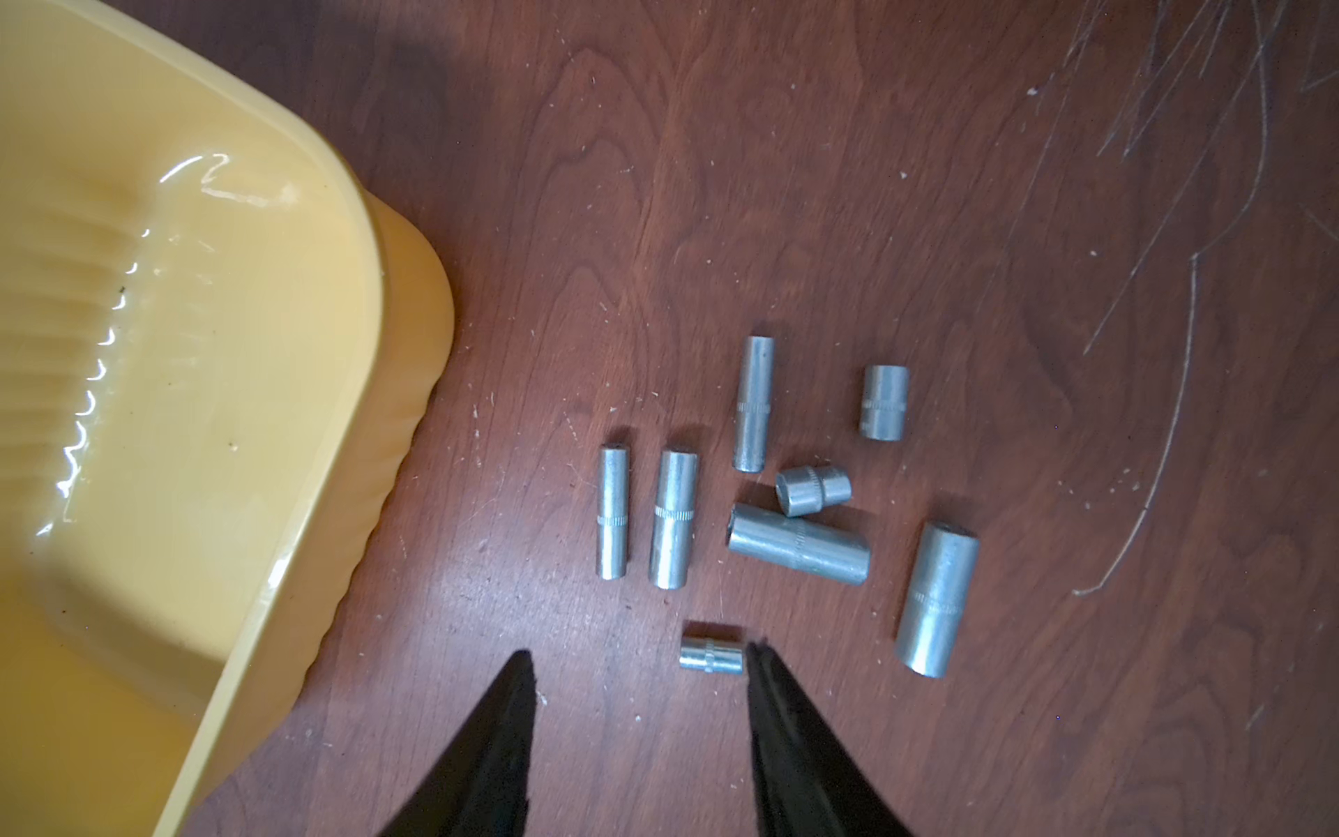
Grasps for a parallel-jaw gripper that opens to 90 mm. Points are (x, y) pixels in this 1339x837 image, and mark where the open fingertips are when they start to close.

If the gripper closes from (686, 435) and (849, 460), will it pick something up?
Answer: No

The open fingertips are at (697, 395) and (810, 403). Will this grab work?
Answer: Yes

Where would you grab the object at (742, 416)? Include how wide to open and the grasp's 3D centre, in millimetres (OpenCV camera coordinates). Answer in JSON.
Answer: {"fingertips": [[706, 400], [800, 405]], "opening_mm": 34, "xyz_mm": [37, -4, 172]}

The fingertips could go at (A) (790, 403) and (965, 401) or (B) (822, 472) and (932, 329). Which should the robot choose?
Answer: A

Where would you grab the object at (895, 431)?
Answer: [[826, 400], [928, 404]]

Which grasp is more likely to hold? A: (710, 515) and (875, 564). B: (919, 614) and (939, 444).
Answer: A

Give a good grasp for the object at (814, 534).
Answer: [[784, 594], [805, 428]]

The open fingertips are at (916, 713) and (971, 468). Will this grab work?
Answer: Yes

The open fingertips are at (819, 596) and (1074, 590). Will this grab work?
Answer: No

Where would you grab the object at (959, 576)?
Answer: [[911, 695], [941, 480]]

